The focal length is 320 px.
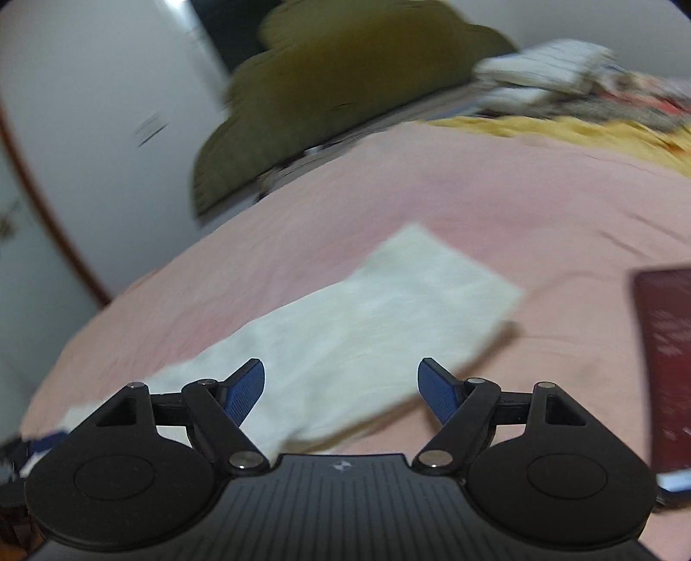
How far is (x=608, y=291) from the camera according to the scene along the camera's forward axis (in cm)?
18.8

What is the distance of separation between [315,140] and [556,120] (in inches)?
46.90

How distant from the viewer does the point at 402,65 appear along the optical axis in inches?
52.39

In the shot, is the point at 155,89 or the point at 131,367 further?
the point at 155,89

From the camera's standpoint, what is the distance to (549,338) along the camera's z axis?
192 millimetres

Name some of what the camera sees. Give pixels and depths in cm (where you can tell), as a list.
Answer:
- yellow blanket (562,130): 44.3 cm
- pants (367,319)

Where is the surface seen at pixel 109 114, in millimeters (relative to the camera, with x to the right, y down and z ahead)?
(-1262, -951, 1148)

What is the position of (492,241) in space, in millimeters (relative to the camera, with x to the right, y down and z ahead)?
(146, -53, 300)

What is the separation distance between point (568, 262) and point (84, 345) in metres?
1.048

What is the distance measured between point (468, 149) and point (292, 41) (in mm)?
1262

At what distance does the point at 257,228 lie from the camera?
2.137 ft

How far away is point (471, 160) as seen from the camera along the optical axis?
47.4cm

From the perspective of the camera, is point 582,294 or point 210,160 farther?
point 210,160

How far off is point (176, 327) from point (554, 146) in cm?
68.9

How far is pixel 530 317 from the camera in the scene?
21.1cm

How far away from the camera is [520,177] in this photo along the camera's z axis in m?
0.370

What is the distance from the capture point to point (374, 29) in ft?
3.954

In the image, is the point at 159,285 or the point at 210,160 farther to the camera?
the point at 210,160
